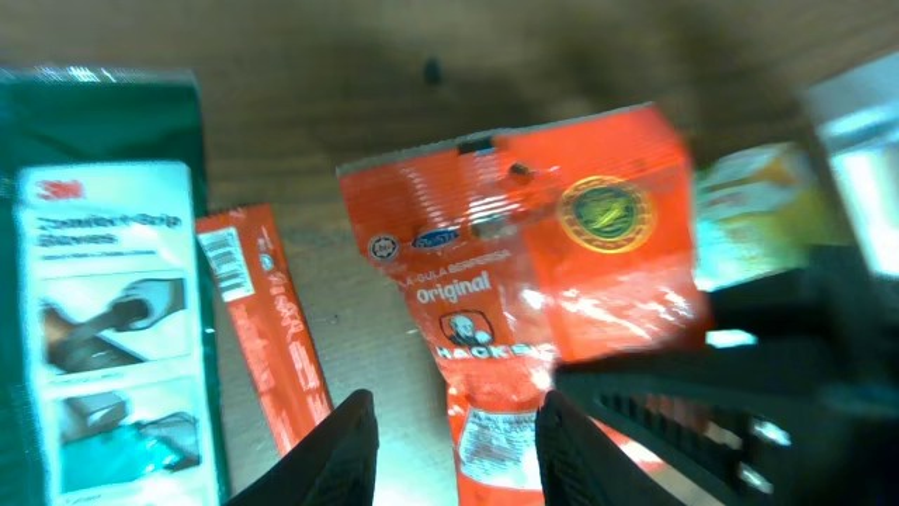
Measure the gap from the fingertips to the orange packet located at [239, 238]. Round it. 16cm from the fingertips.
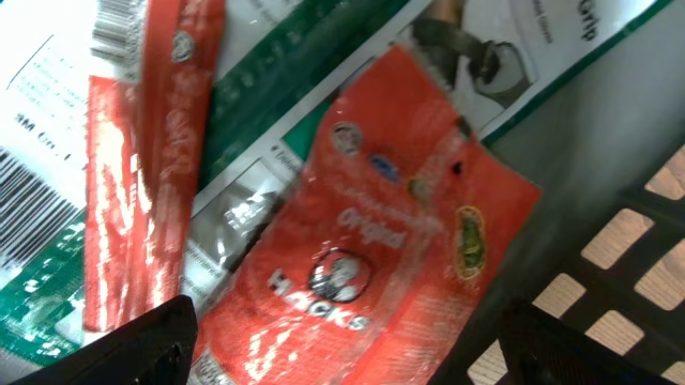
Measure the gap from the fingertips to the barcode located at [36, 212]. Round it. 10cm from the fingertips.
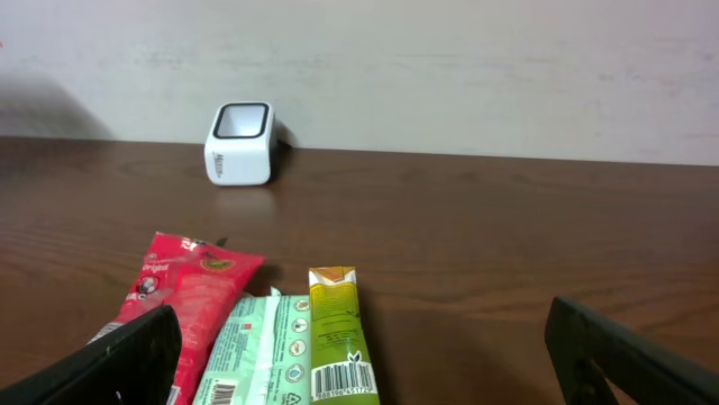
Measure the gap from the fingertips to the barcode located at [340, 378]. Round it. 12cm from the fingertips.
